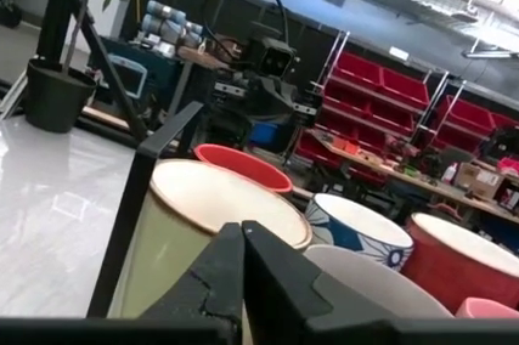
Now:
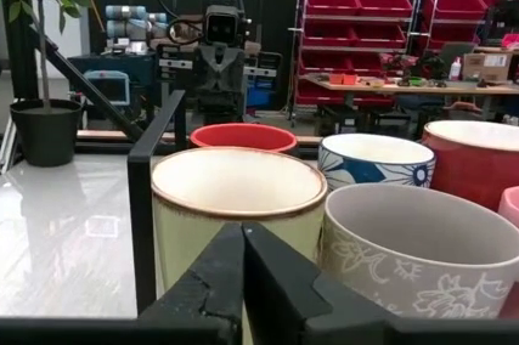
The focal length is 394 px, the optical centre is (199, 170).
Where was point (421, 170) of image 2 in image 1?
[397, 254]
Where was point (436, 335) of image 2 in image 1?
on the gripper
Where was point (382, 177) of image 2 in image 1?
[359, 248]
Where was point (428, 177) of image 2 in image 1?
[401, 263]
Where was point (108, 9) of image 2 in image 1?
[151, 3]
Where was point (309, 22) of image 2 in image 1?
[332, 83]
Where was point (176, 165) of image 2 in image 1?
[178, 171]
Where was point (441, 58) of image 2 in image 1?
[440, 159]
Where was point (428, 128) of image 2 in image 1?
[415, 217]
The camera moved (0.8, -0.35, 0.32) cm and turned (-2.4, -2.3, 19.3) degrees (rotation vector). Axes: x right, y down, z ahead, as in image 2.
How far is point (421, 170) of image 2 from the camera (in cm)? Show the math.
Same point in image 1: (397, 254)
Lens distortion: small
With the camera's turn undone = (397, 254) rotated by (2.4, 2.3, -19.3) degrees = (430, 165)
Disparity in x = 430 - 421 = 9 px, too small to triangulate
Depth by eye ≈ 26.9 cm
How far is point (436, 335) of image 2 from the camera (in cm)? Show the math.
Same point in image 1: it moves with the camera, so can't triangulate
Depth by eye ≈ 3.4 cm
